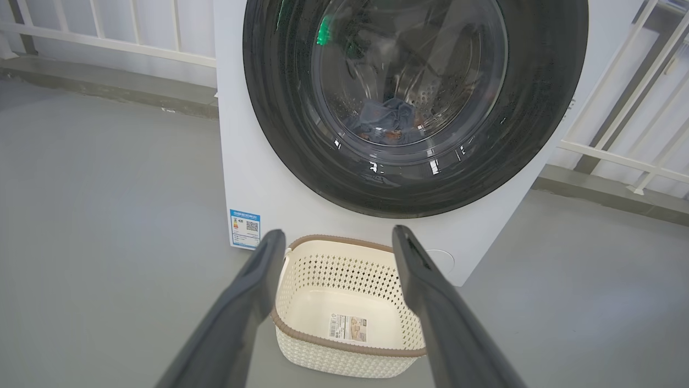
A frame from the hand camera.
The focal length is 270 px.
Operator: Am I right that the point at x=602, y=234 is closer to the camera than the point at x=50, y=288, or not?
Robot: No.
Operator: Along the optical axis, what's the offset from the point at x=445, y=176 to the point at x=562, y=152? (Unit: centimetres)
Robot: 93.4cm farther.
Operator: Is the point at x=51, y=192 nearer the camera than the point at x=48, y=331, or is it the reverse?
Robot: The point at x=48, y=331 sits closer.
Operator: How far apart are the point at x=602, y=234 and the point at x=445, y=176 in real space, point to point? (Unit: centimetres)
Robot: Somewhere around 108.0cm.
